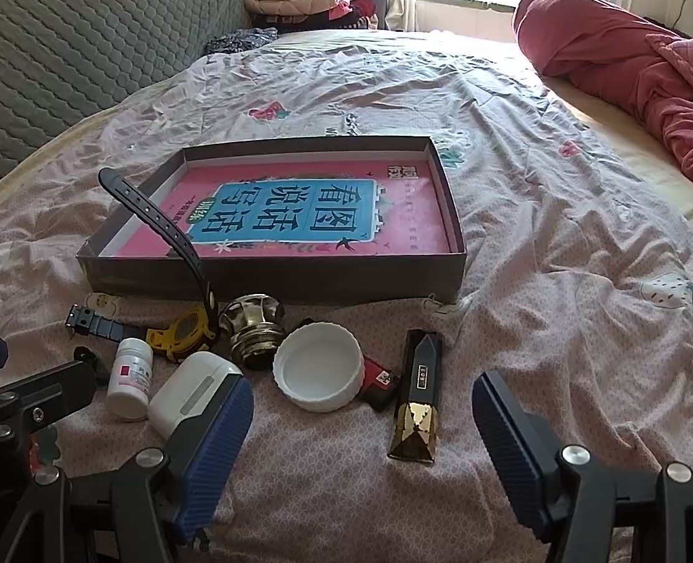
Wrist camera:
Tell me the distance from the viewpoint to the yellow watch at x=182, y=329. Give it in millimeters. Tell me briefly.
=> Looks like 244 mm.
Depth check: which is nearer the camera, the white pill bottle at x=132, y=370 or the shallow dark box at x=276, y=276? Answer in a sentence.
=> The white pill bottle is nearer the lens.
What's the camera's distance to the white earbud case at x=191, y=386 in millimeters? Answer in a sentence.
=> That's 196 mm.
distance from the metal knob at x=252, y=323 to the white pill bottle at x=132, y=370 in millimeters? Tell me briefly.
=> Looks like 81 mm.
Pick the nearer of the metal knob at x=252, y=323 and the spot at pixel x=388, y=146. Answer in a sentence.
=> I'd say the metal knob at x=252, y=323.
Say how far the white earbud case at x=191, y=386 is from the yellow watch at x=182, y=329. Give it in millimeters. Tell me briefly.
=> Around 60 mm, point to point.
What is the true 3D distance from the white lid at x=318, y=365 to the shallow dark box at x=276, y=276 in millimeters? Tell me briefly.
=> Just about 70 mm.
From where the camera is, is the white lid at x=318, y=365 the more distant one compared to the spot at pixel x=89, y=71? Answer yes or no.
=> no
